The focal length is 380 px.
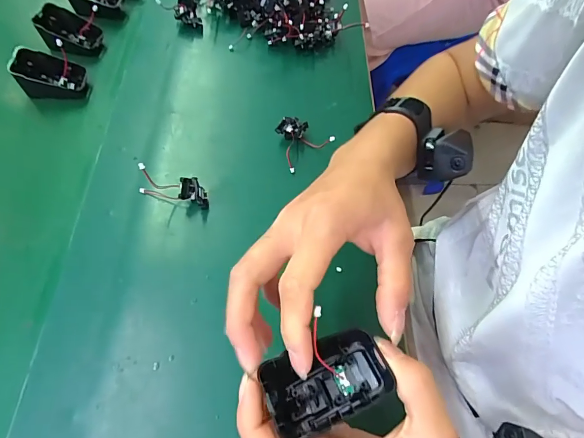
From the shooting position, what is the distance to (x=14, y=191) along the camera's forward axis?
46.33 inches

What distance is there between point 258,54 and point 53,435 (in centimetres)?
45.0

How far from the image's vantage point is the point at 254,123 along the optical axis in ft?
1.445

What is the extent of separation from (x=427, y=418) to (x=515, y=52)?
0.920 ft

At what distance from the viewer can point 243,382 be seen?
200mm

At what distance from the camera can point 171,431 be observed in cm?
27.2

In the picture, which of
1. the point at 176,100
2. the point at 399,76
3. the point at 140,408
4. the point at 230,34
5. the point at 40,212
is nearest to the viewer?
the point at 140,408

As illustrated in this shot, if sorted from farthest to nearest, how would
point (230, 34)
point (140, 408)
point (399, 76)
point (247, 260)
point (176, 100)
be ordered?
point (399, 76) > point (230, 34) > point (176, 100) > point (140, 408) > point (247, 260)

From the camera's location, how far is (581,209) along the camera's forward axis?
25.6cm

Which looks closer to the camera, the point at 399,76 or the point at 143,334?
the point at 143,334

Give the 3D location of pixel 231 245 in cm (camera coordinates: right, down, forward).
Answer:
(-5.7, 2.6, 35.8)

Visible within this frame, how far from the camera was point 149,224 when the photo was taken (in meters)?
0.367

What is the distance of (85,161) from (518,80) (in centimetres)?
128.9

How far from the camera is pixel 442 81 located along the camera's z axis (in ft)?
1.218

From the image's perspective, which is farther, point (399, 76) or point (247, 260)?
point (399, 76)

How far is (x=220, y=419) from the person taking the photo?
28.0 cm

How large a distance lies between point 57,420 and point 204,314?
0.408 feet

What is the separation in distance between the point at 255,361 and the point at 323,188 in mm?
107

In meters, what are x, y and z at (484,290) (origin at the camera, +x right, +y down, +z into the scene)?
(0.182, 0.067, 0.353)

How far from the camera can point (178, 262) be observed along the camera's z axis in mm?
348

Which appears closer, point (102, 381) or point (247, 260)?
point (247, 260)

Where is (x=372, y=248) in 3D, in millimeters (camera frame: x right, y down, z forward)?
(49, 18, 232)

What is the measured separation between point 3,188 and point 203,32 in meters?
0.997
